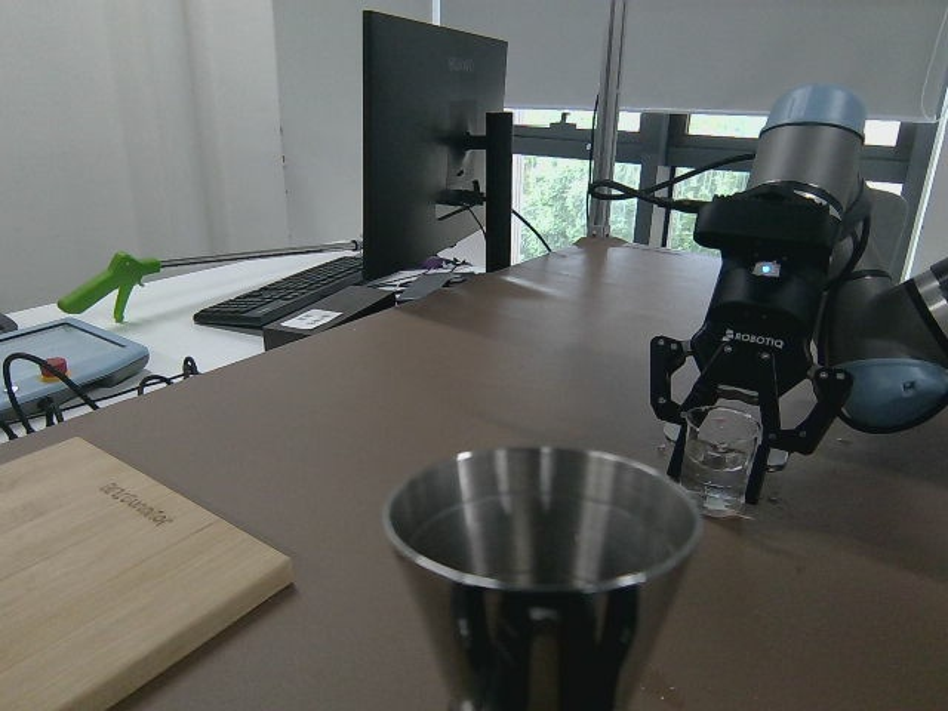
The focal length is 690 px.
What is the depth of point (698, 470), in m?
0.462
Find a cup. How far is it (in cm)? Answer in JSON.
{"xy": [560, 621], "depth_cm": 18.7}
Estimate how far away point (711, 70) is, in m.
2.207
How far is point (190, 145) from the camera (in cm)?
240.4
